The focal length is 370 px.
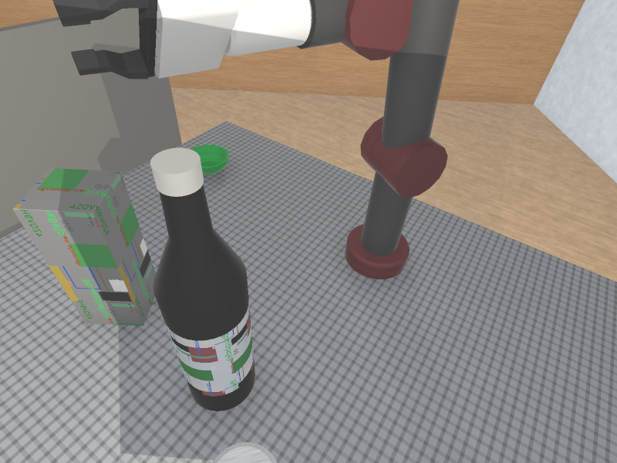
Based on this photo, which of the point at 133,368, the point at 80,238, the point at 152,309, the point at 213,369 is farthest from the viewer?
the point at 152,309

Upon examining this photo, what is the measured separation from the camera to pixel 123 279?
1.374 feet

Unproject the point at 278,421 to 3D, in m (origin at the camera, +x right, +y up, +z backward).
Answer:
(-0.033, -0.209, -0.408)

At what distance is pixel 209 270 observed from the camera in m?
0.28

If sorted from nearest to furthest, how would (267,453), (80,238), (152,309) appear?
(267,453), (80,238), (152,309)

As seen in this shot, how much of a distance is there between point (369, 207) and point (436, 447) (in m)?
0.30

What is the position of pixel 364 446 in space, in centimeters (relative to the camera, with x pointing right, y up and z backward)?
(6.0, -22.9, -39.5)

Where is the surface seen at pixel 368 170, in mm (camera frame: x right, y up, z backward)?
(394, 399, -2443)

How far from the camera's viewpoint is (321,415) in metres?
0.41

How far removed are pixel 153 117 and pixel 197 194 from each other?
0.83 meters

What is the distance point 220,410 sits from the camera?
1.346ft

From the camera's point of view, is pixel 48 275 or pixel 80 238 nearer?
pixel 80 238

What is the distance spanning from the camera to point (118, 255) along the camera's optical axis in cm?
40.3

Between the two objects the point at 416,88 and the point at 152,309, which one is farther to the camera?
the point at 152,309

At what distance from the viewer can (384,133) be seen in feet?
1.43

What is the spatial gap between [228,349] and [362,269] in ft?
0.90

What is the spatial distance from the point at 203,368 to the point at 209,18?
0.29m

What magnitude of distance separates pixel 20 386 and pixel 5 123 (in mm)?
520

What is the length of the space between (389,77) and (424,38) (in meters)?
0.06

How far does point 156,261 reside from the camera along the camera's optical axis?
0.56m

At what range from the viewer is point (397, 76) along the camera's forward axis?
37.6 cm

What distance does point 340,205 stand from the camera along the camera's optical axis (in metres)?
0.69

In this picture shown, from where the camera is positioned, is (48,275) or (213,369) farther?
(48,275)
